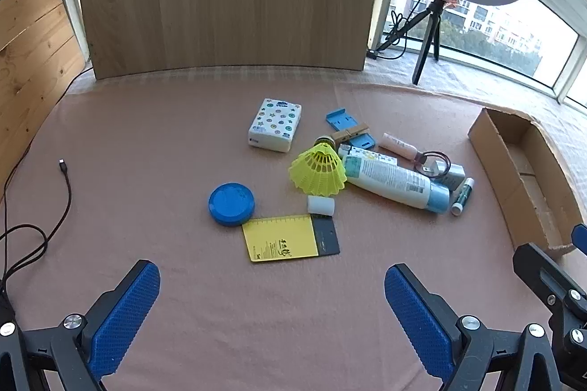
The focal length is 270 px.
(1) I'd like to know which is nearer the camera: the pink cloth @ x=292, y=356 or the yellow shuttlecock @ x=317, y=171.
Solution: The pink cloth
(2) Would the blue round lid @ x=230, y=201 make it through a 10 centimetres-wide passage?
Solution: Yes
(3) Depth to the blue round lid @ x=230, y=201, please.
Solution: 29.0 centimetres
